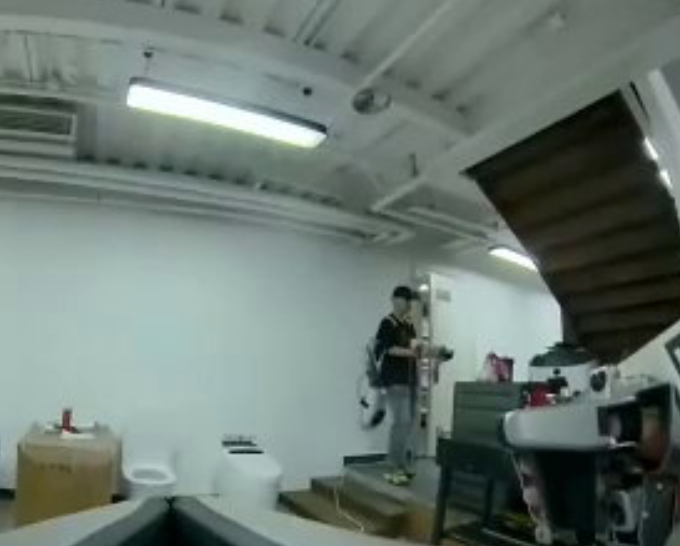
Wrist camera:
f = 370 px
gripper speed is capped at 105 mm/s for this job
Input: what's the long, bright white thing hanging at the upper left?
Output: it's a ceiling light fixture that's switched on.
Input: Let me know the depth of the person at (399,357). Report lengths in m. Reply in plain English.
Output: The camera is 3.82 meters from the person at (399,357).
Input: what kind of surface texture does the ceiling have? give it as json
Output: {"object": "ceiling", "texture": "corrugated, with ridges"}
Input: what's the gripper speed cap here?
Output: 105 mm/s
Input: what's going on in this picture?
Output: someone in a dark cap and black top stands on a raised platform in a white-walled workshop-like room, with equipment on the right and a cardboard box on the left.
